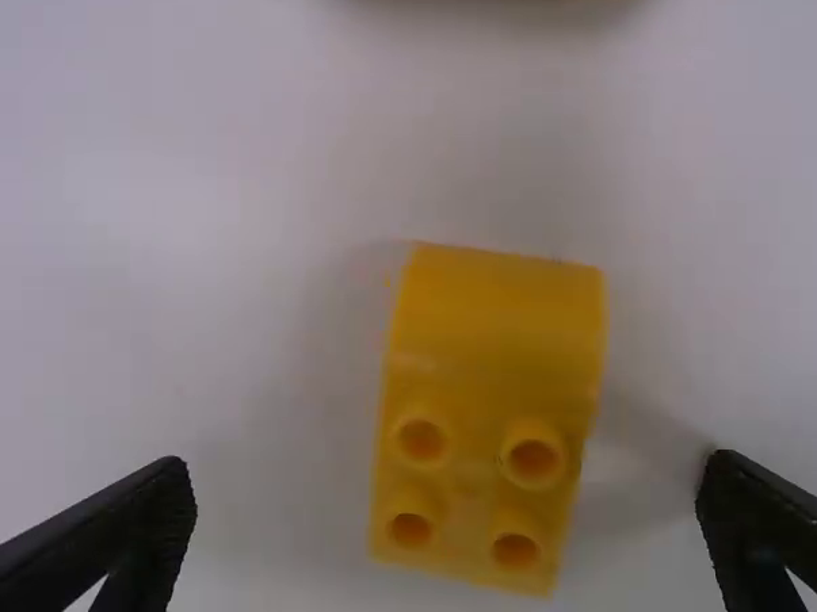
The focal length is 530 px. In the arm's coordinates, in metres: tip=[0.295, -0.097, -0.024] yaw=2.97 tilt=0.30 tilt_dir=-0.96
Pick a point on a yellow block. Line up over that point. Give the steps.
Yellow block: at (491, 416)
Where the gripper would land: (448, 484)
Offset right in the image ≈ 0.010 m
Offset up in the image ≈ 0.021 m
Image right, in the arm's axes = (cos(yaw), sin(yaw)) = (cos(2.97), sin(2.97)) = (-0.985, 0.171)
Image up, in the arm's axes = (-sin(yaw), cos(yaw)) = (-0.171, -0.985)
Move = offset right × image right + offset up × image up = 0.010 × (-0.985, 0.171) + 0.021 × (-0.171, -0.985) = (-0.013, -0.019) m
New position = tip + move = (0.295, -0.097) + (-0.013, -0.019) = (0.282, -0.116) m
Length of the move = √((-0.013)² + (-0.019)²) = 0.023 m
Lined up before moving (within 0.02 m)? 0.023 ≥ 0.02, so no
